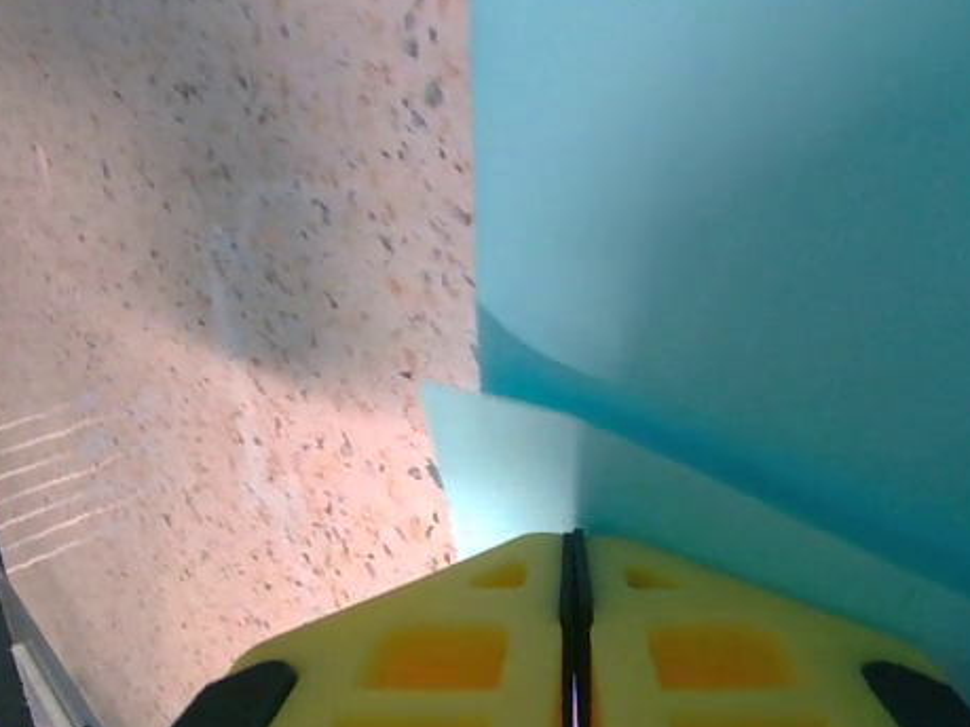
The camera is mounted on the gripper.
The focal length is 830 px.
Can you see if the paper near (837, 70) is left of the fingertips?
nope
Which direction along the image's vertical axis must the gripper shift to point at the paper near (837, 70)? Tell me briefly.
Up.
